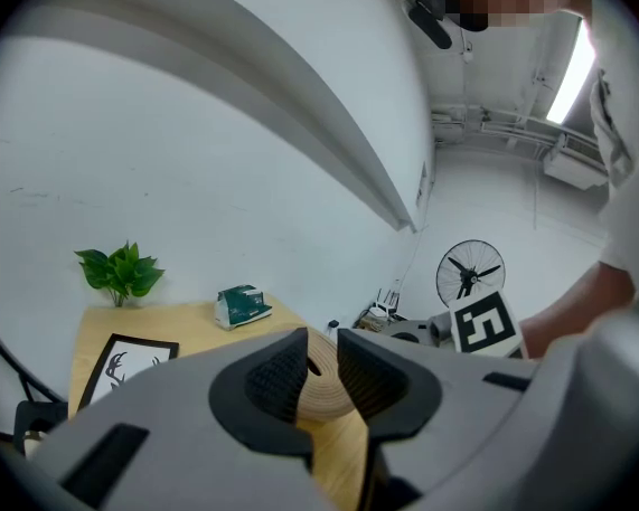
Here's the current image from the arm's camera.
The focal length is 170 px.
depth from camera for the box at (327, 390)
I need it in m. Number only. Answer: 0.25
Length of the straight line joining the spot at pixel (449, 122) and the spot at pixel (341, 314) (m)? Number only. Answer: 3.05
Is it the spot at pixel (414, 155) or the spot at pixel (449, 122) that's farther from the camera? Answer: spot at pixel (449, 122)
